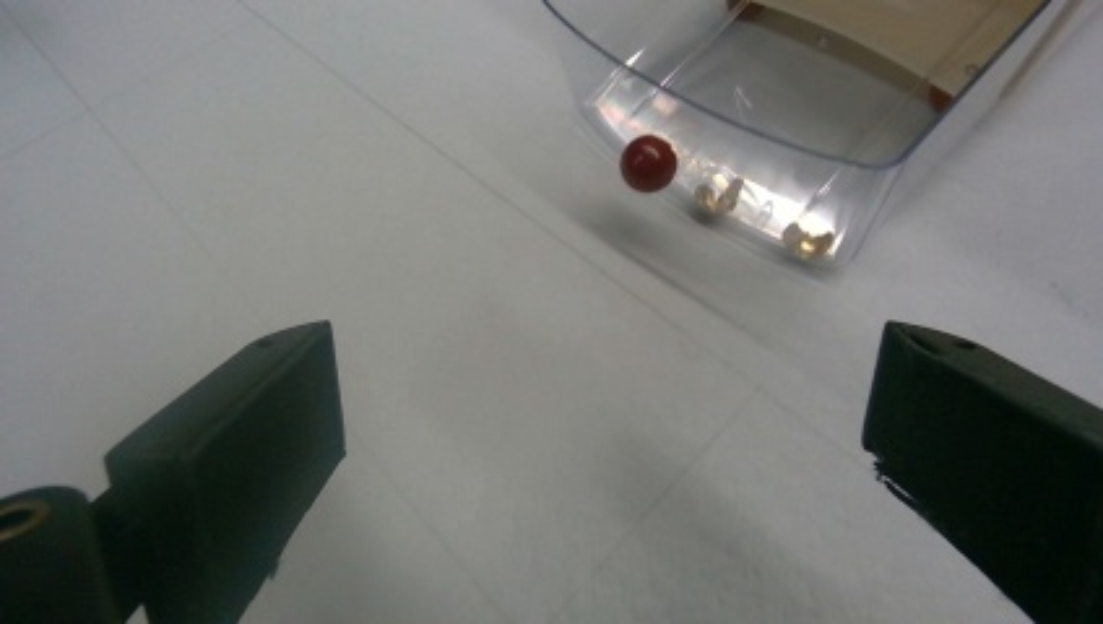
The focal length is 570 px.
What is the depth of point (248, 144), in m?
0.239
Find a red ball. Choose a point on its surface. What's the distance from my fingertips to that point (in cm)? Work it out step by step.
Where the fingertips would meet: at (595, 344), depth ≈ 11.2 cm
Red ball: at (649, 159), depth ≈ 16.7 cm
Forward = object depth − fingertip depth = 16.7 − 11.2 = 5.5 cm
Right of the fingertips ≈ 2.0 cm
Down from the fingertips ≈ -5.1 cm
Total distance = √(forward² + right² + down²) = √(5.5² + 2.0² + (-5.1)²) = 7.8 cm
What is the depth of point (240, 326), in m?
0.192
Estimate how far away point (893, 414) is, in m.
0.087
